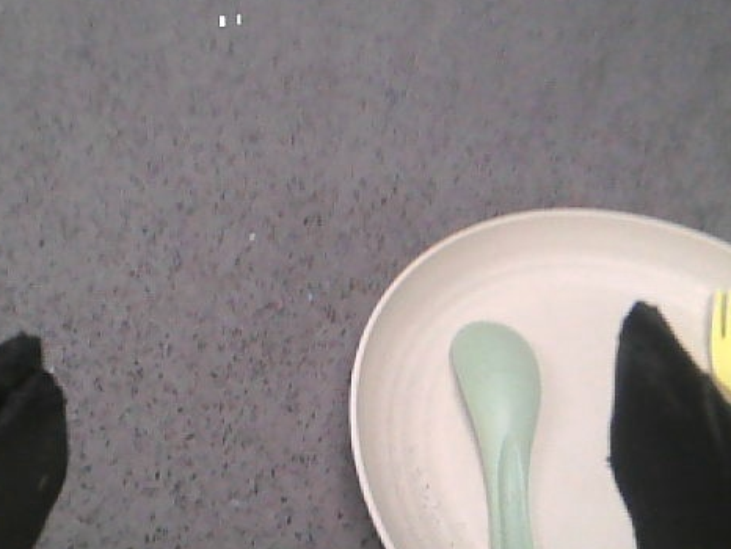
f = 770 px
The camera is 11.1 inches above the countertop.
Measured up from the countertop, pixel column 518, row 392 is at 0.7 inches.
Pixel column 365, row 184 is 0.0 inches above the countertop.
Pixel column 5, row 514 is 7.9 inches above the countertop.
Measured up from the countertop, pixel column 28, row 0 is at 0.0 inches.
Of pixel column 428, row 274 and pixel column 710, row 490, pixel column 428, row 274 is lower.
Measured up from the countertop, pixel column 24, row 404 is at 8.1 inches.
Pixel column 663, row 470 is 7.9 inches above the countertop.
